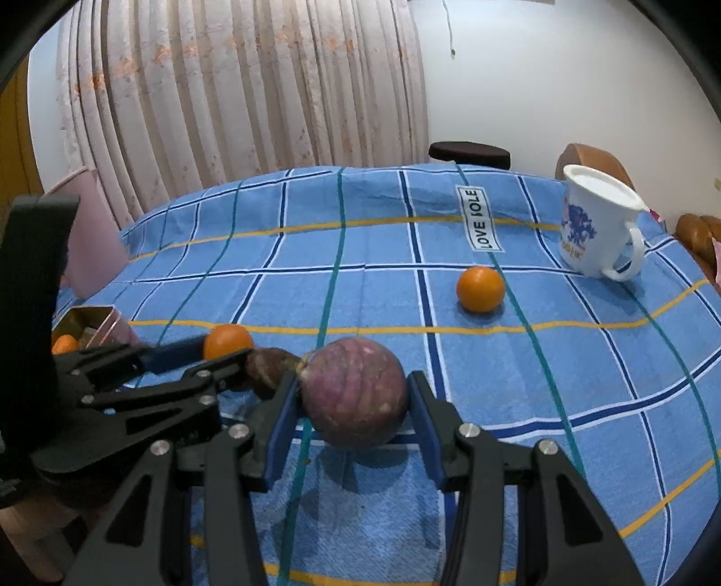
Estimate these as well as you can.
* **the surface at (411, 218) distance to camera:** 0.293 metres
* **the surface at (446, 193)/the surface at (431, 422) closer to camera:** the surface at (431, 422)
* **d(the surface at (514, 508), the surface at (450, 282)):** 0.177 metres
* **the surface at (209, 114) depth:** 0.838 metres
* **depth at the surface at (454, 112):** 1.823 metres
